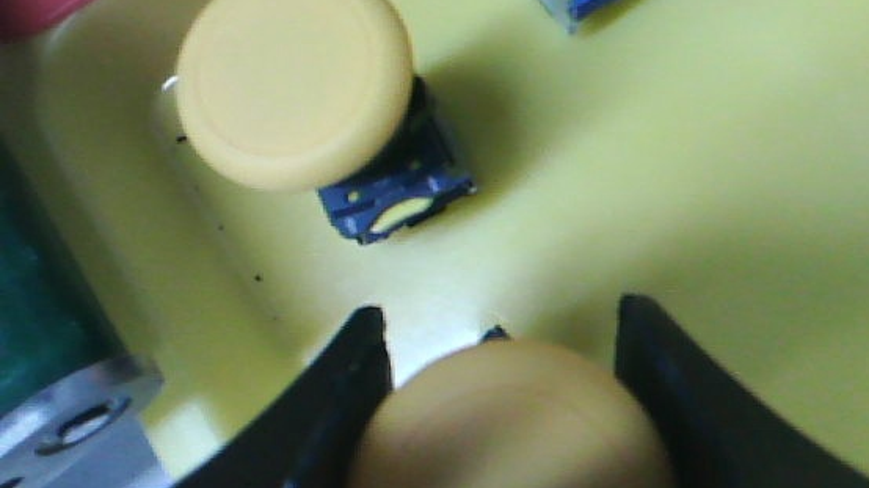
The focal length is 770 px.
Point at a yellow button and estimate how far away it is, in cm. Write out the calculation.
Position in the image: (294, 63)
Endpoints: (178, 76), (411, 76)
Span in pixels = 411 - 178 = 233 px
Actual span ≈ 3.7 cm
Depth = focal length × actual span / span in pixels = 770 × 3.7 / 233 = 12.2 cm
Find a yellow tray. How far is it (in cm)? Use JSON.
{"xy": [761, 146], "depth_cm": 18.5}
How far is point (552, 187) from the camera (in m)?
0.19
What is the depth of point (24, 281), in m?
0.13
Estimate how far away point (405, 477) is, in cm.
8.5
